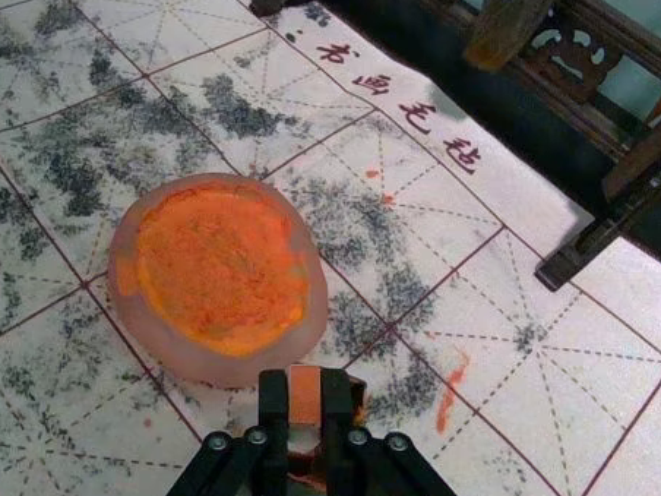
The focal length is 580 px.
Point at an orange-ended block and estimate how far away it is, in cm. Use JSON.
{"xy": [303, 376], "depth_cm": 15.5}
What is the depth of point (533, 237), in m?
0.309
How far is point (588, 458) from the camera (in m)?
0.240
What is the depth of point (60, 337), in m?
0.238
